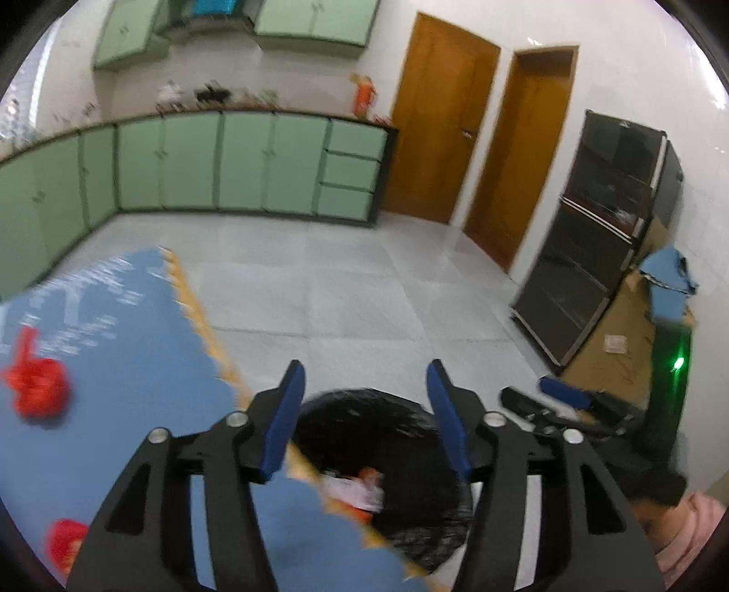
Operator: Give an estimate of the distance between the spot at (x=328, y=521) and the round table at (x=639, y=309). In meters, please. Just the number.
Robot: no round table visible
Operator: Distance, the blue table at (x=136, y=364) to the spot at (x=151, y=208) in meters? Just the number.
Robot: 2.103
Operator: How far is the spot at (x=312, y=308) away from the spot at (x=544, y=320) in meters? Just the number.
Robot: 1.086
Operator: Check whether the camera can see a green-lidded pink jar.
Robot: no
